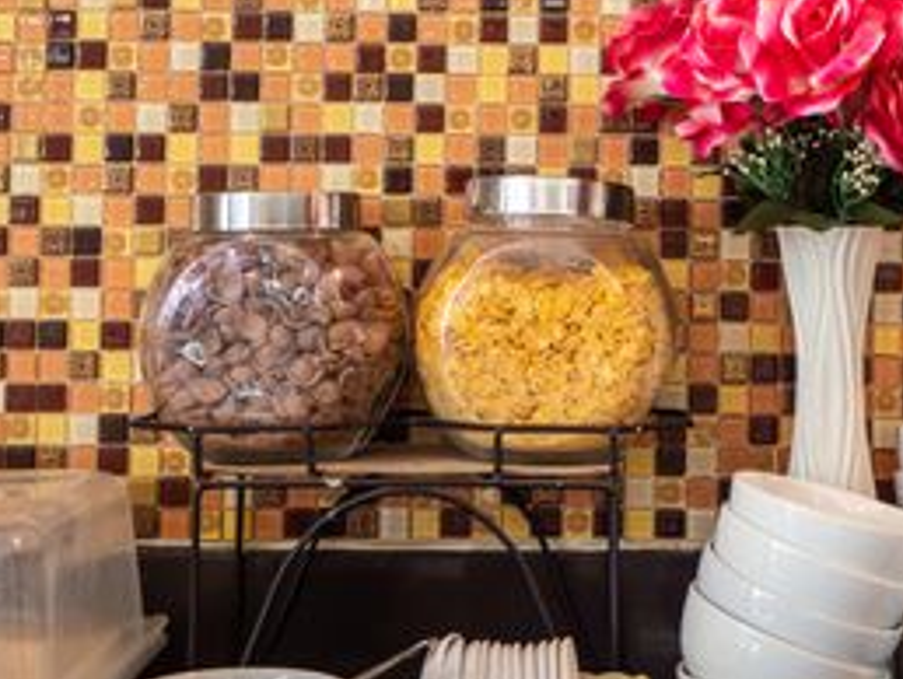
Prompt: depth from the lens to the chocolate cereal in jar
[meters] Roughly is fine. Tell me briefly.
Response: 2.0 metres or so.

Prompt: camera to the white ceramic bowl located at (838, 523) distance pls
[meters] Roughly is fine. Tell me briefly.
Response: It's about 1.9 metres away.

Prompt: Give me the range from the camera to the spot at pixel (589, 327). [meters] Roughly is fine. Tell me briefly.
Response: 2.0 metres, roughly.

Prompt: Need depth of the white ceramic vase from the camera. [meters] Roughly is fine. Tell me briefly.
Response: About 2.1 metres from the camera.

